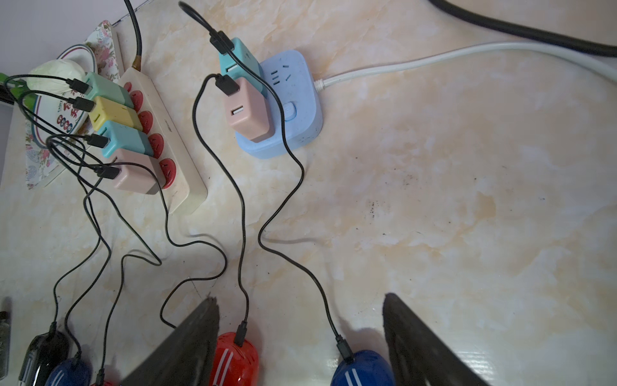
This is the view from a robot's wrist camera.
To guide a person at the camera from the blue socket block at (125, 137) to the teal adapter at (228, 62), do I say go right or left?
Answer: Right.
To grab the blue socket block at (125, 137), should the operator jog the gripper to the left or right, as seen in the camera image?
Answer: Left.
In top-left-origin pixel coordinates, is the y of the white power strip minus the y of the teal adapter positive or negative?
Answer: Positive.
